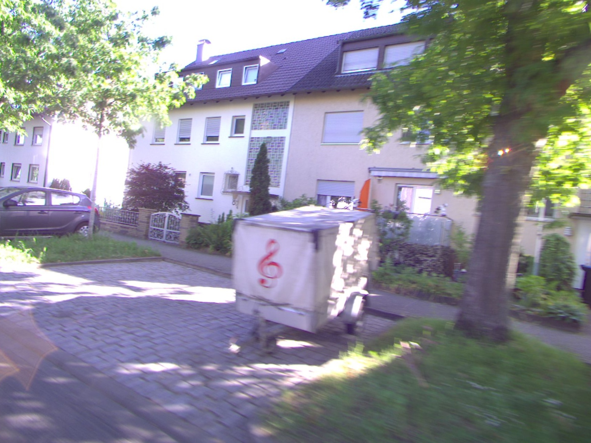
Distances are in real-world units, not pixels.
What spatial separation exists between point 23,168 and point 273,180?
2459cm

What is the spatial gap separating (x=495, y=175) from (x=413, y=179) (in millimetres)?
9012

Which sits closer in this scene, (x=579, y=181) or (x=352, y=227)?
(x=352, y=227)

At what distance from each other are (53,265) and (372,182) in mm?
10476

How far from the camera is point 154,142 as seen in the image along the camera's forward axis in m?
21.7

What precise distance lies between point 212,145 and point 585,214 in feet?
51.7

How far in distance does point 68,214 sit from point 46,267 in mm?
4029

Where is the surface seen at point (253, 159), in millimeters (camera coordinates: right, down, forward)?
(-1970, -2833, 17518)

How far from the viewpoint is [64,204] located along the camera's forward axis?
11572 millimetres

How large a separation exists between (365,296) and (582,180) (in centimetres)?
373

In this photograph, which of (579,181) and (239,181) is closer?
(579,181)

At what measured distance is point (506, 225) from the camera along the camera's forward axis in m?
4.31

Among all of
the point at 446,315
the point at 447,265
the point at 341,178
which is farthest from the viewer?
the point at 341,178

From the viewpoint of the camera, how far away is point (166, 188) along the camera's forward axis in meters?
15.8

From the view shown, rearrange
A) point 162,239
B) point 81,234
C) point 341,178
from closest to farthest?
point 81,234
point 162,239
point 341,178

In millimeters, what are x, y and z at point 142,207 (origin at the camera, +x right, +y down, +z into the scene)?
(-6238, -558, 15195)

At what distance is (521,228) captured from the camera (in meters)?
4.30

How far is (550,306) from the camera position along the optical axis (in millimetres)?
6878

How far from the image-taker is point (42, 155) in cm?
2850

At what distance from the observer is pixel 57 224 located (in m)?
10.6

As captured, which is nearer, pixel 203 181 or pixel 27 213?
pixel 27 213

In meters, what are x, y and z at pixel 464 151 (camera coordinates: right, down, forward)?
(2.23, -0.89, 4.76)

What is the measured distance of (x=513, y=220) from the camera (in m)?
4.29
